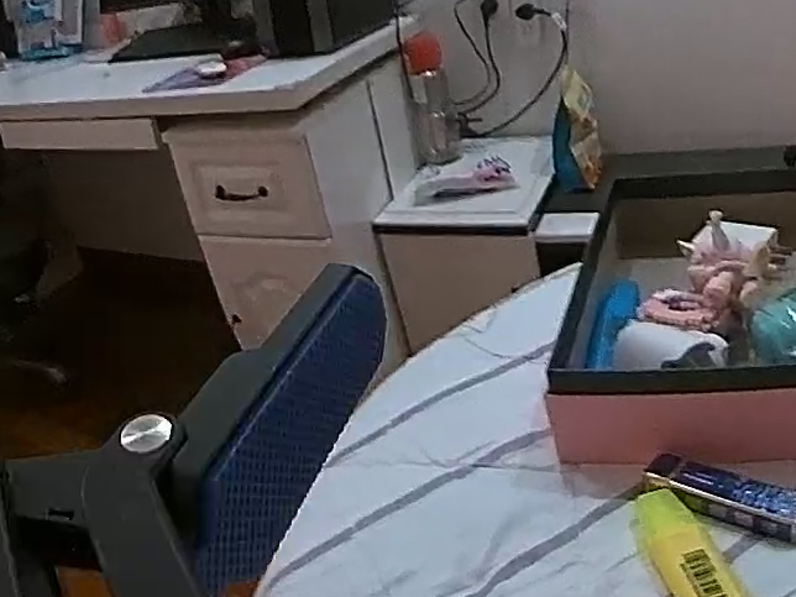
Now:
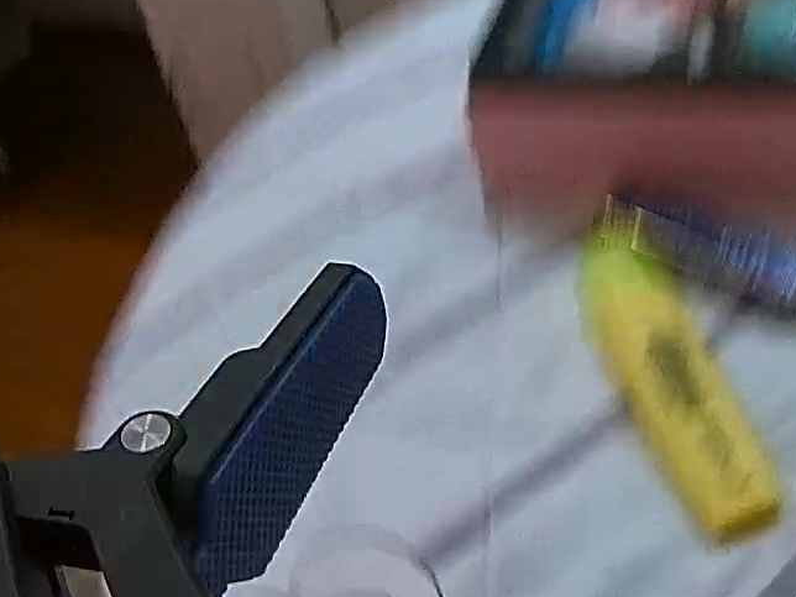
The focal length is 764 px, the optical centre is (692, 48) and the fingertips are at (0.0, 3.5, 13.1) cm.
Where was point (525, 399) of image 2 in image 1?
out of view
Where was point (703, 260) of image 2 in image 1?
[722, 505]
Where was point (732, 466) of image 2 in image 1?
out of view
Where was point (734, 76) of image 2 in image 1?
[745, 363]
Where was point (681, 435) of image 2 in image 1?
out of view
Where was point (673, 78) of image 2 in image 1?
[699, 366]
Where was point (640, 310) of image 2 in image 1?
[677, 531]
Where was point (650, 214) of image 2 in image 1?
[683, 479]
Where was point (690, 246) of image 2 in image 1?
[712, 498]
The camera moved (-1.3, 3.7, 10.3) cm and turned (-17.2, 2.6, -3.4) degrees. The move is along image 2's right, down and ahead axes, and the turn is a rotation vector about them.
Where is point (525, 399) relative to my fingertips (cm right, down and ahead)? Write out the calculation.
Match in image 1: out of view, so can't triangulate
Estimated depth ≈ 19.6 cm
Right of the camera ≈ -4.7 cm
Down from the camera ≈ 9.9 cm
Offset = (right, down, depth) - fingertips = (-4.7, 9.9, 19.6) - (0.0, 3.5, 13.1) = (-4.7, 6.4, 6.5) cm
Would closing now pinch that exact spot? no
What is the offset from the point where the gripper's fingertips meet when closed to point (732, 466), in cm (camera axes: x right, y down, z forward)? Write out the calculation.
Match in image 1: out of view, so can't triangulate
Estimated depth ≈ 16.9 cm
Right of the camera ≈ 1.0 cm
Down from the camera ≈ 10.4 cm
Offset = (right, down, depth) - fingertips = (1.0, 10.4, 16.9) - (0.0, 3.5, 13.1) = (1.0, 6.9, 3.8) cm
Would closing now pinch that exact spot? no
